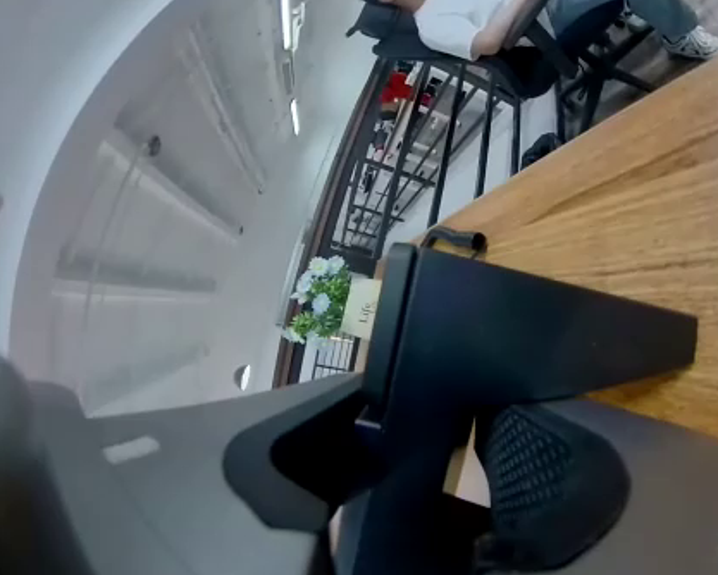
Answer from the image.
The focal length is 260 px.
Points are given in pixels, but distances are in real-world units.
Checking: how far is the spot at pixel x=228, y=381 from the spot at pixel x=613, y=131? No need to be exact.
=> 6.42 m.
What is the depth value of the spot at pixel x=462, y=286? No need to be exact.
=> 0.07 m.
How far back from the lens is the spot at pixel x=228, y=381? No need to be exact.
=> 5.43 m.
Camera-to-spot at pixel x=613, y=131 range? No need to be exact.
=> 0.08 m.
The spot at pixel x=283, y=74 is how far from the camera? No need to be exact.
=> 3.58 m.
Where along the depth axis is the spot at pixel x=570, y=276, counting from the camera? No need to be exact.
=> 0.11 m.
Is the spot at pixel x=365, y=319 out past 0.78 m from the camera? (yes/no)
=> No.
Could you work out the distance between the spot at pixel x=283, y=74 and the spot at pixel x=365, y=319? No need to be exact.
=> 4.86 m.
